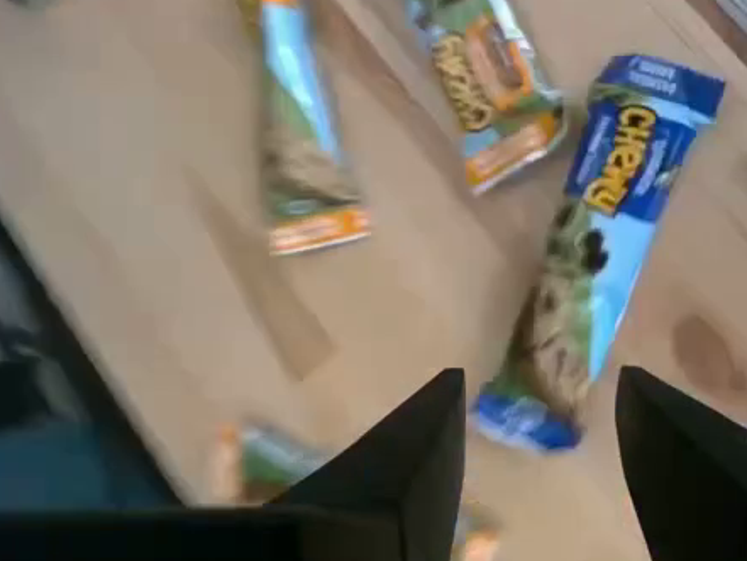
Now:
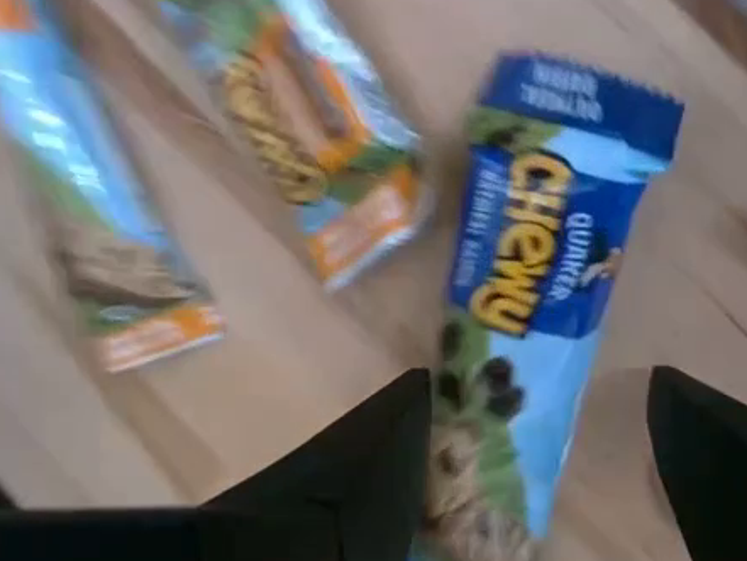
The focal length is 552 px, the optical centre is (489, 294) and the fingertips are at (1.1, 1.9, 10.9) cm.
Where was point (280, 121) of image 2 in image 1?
[475, 76]
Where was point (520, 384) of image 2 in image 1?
[606, 249]
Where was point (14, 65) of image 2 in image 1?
[280, 24]
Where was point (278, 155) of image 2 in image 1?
[469, 98]
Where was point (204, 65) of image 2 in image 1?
[431, 40]
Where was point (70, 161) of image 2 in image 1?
[299, 92]
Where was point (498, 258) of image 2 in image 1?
[606, 165]
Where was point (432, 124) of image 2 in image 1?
[567, 93]
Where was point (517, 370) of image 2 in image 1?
[605, 239]
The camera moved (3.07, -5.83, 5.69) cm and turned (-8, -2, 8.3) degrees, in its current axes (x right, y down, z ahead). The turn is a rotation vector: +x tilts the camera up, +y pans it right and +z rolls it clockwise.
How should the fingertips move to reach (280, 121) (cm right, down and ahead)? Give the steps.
In image 1: (475, 76)
Lens distortion: small
Without the rotation = (475, 76) rotated by (8, 2, -8.3) degrees = (455, -15)
Disparity in x = 455 - 280 = 175 px
Pixels from centre = 455 - 489 = -34 px
Depth = (focal length × move right - pixels from centre × move ahead) / disparity = (552 × 3.07 - (-34) × 5.69) / 175 = (1694.64 - (-193.46)) / 175 = 1888.1 / 175 = 10.8 cm
Right of the camera = (x - centre x) × depth / focal length = (280 - 489) × 10.8 / 552 = -4.1 cm
Down from the camera = (y - centre y) × depth / focal length = (121 - 294) × 10.8 / 552 = -3.4 cm
Offset = (right, down, depth) - fingertips = (-4.1, -3.4, 10.8) - (1.1, 1.9, 10.9) = (-5.2, -5.3, -0.1) cm
Between the fingers? no
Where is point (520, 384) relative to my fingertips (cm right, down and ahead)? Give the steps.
In image 1: (606, 249)
Lens distortion: small
Without the rotation = (606, 249) rotated by (8, 2, -8.3) degrees = (616, 151)
Disparity in y = 151 - 384 = -233 px
Pixels from centre = 151 - 294 = -143 px
Depth = (focal length × move down - pixels from centre × move ahead) / disparity = (552 × (-5.83) - (-143) × 5.69) / (-233) = (-3218.16 - (-813.67)) / (-233) = -2404.49 / (-233) = 10.3 cm
Right of the camera = (x - centre x) × depth / focal length = (520 - 489) × 10.3 / 552 = 0.6 cm
Down from the camera = (y - centre y) × depth / focal length = (384 - 294) × 10.3 / 552 = 1.7 cm
Offset = (right, down, depth) - fingertips = (0.6, 1.7, 10.3) - (1.1, 1.9, 10.9) = (-0.5, -0.2, -0.6) cm
Between the fingers? yes
